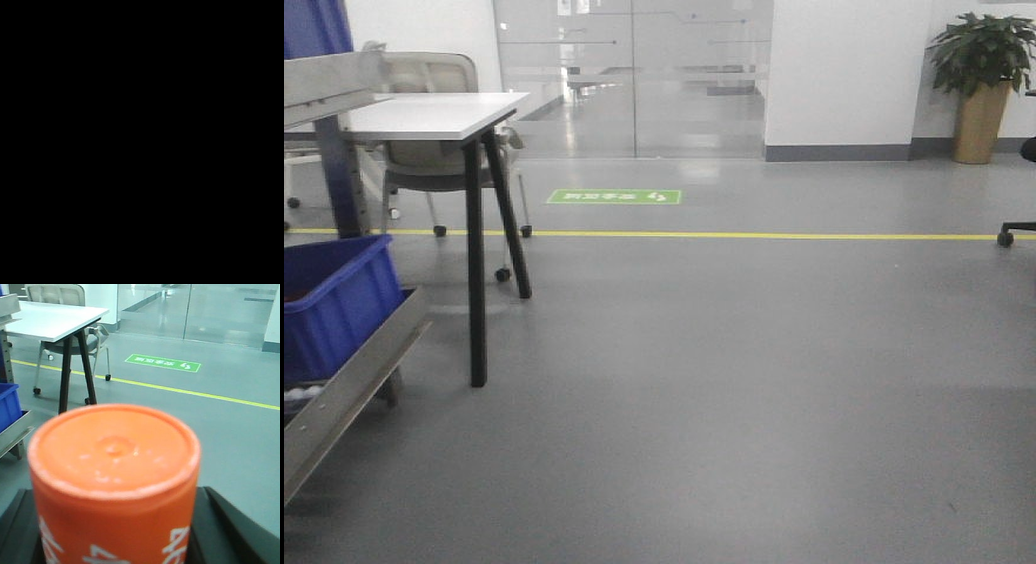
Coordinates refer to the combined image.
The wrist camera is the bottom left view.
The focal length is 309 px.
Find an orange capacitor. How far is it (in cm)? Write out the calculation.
Location: (114, 473)
Edges: (34, 494), (195, 494)
Size in the image = 195 − 34 = 161 px
Physical size ≈ 4.1 cm
Depth = focal length × physical size / size in the image = 309 × 4.1 / 161 = 7.9 cm
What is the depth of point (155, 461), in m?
0.078
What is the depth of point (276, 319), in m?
3.535
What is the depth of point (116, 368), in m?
3.196
